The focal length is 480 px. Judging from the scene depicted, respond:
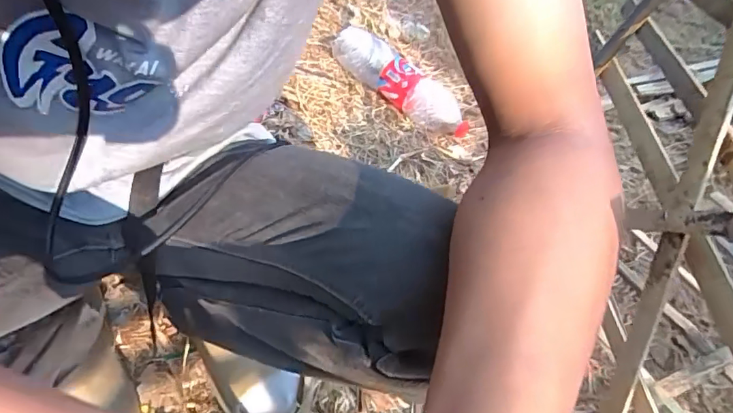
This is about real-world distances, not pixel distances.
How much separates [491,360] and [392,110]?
0.797 m

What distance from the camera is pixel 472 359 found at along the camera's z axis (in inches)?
6.63

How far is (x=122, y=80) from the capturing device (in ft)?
0.826

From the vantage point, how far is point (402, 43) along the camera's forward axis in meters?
1.136

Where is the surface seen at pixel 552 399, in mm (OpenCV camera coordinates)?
(60, 62, 156)

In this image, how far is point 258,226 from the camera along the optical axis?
37.2 centimetres

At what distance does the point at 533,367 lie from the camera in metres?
0.162

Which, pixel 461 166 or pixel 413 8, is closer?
pixel 461 166

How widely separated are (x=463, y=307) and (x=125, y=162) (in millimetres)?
244

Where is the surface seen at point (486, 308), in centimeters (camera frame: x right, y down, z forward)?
(4.6, 3.9, 18.6)

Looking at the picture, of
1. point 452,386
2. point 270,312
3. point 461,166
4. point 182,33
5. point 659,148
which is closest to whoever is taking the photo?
point 452,386

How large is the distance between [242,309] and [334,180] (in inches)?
5.60

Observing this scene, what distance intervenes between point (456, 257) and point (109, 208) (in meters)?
0.319

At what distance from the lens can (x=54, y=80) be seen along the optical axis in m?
0.275

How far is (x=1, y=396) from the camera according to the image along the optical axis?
0.113 m

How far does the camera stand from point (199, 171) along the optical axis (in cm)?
43.8

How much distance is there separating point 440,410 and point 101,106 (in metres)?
0.258

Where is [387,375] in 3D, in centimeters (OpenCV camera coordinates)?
(1.3, 9.9, 28.3)

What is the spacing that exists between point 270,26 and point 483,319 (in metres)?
0.189

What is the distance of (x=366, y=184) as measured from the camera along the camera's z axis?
342 millimetres

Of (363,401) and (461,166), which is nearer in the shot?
(363,401)

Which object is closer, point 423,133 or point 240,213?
point 240,213

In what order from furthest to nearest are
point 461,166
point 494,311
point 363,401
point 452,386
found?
point 461,166 → point 363,401 → point 494,311 → point 452,386
